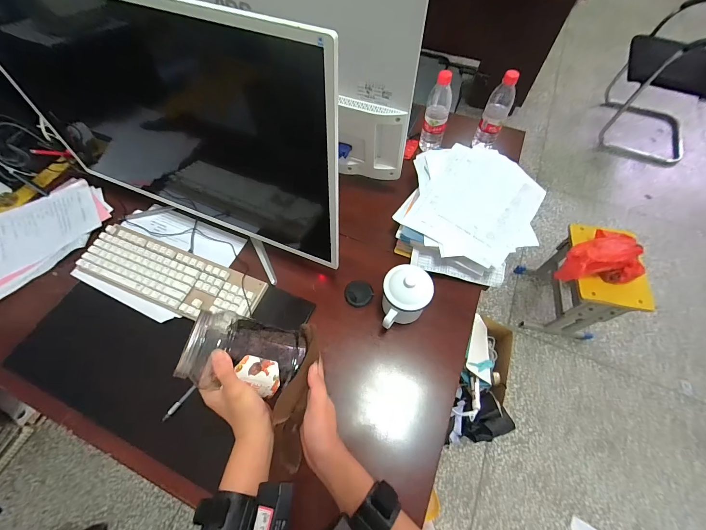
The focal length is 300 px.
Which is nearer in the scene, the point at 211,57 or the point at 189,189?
the point at 189,189

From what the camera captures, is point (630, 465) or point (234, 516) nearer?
point (234, 516)

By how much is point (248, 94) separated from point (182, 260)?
3.608ft

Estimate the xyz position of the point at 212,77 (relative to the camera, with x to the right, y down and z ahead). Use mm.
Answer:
(-636, -844, 1354)

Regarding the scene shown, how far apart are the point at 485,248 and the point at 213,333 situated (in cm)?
53.6

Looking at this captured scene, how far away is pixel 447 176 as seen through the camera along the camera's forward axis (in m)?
0.723

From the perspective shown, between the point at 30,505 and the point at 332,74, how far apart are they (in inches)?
69.06

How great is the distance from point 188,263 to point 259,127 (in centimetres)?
107.3

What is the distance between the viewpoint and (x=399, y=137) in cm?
65.7

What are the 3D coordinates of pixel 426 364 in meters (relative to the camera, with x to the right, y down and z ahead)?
(0.151, 0.204, 0.611)

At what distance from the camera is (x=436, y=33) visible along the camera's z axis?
197.9 centimetres

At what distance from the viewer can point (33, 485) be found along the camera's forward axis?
3.678 ft

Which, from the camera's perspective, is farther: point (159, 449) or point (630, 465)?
point (630, 465)

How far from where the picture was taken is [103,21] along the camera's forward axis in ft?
3.299

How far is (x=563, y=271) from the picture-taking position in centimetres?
104.7

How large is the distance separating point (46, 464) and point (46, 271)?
0.981 metres

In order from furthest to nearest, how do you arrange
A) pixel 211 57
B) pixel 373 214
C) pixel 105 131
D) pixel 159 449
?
pixel 211 57, pixel 105 131, pixel 373 214, pixel 159 449

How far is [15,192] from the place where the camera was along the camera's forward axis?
820mm

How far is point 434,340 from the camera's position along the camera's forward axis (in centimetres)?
62.6

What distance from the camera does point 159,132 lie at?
1.082 m

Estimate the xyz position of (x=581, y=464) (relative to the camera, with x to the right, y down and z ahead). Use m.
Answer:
(0.900, 0.784, 1.178)

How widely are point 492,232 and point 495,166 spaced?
0.200m

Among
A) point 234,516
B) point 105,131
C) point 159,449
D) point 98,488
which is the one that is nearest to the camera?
point 234,516
